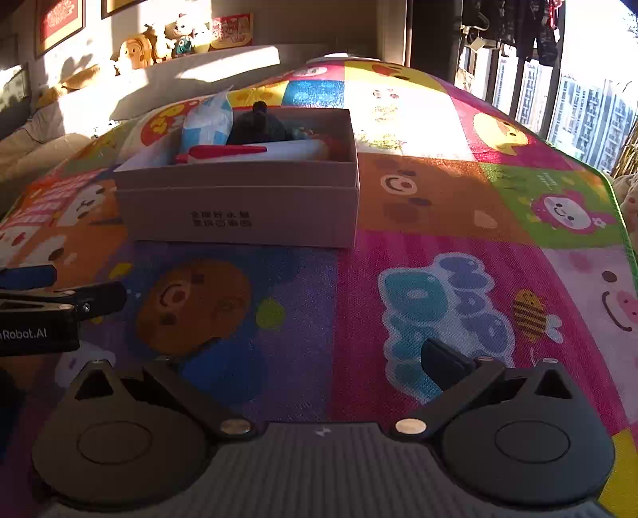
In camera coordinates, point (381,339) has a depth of 16.3 cm.
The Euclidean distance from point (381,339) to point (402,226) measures 11.9 cm.
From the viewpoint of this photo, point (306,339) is 16.2 cm away.
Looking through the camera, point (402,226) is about 24.8 cm away.
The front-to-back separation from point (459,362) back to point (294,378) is 4.9 cm.
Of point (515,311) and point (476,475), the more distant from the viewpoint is point (515,311).
